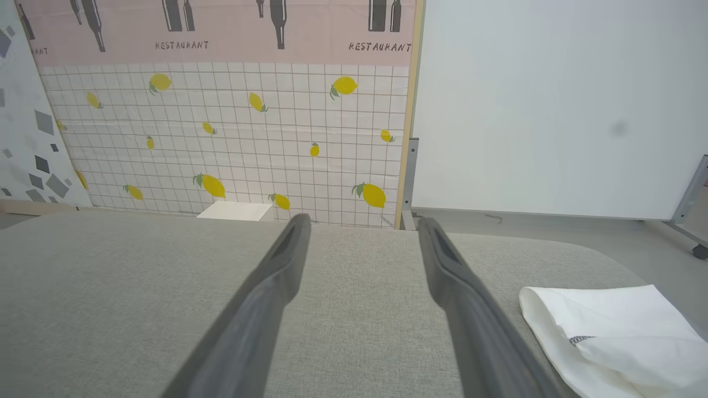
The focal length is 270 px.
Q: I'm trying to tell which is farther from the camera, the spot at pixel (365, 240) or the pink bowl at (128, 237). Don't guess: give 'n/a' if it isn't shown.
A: n/a
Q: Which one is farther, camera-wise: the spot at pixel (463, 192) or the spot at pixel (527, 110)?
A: spot at pixel (463, 192)
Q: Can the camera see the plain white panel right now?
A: Yes.
